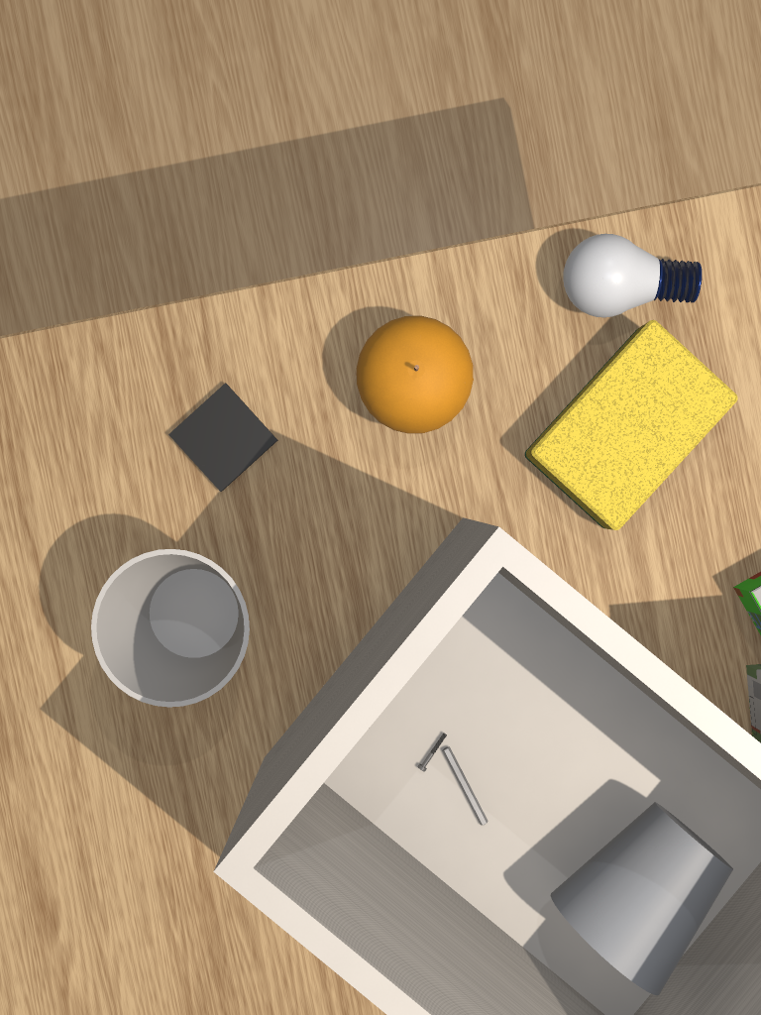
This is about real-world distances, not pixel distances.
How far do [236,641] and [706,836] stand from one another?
32.5cm

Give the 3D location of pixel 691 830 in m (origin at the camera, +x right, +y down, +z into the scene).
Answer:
(0.195, 0.202, 0.704)

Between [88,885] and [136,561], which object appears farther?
[88,885]

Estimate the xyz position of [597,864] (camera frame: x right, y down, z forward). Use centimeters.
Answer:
(13.0, 21.3, 67.1)

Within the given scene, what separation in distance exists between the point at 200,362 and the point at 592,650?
311 millimetres

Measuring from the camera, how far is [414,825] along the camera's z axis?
71.9 centimetres

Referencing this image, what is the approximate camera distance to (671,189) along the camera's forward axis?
161.1 centimetres

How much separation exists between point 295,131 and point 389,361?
106.4 centimetres

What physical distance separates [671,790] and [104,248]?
1.200 m

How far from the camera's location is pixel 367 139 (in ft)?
5.282

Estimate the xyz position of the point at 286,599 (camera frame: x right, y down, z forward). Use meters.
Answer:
(-0.060, 0.059, 0.721)

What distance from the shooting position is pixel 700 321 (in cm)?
71.9

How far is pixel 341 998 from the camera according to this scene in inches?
28.47

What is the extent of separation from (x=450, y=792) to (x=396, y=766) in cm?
3.8

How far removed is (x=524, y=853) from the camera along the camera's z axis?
2.360 ft

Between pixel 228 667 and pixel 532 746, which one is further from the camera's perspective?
pixel 532 746

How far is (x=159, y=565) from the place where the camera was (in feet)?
2.202

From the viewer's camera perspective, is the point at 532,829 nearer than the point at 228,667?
No

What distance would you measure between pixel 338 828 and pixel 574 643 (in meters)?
0.190

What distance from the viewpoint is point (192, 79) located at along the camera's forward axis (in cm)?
160.9

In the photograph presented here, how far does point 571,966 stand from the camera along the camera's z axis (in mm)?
720
